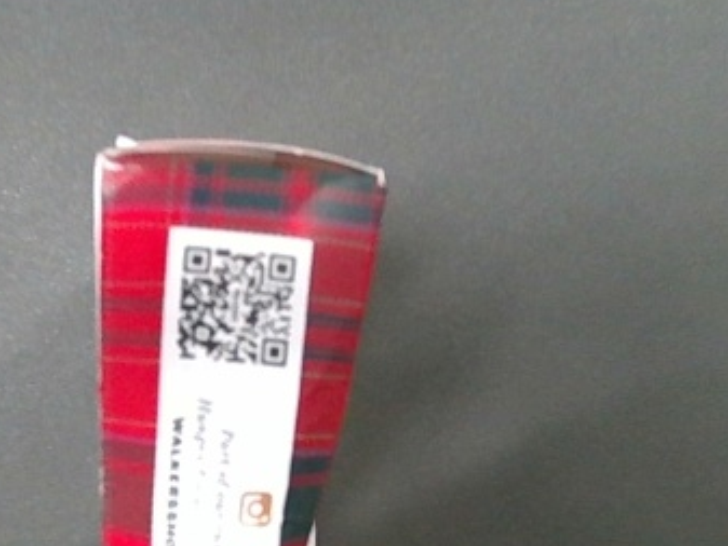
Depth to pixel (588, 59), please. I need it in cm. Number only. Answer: 22.4
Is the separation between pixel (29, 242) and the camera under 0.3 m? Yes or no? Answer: Yes.
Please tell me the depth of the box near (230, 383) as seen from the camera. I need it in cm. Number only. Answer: 10.4
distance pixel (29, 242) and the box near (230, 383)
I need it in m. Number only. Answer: 0.122
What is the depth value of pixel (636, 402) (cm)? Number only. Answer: 22.6
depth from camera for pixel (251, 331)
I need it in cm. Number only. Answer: 10.4
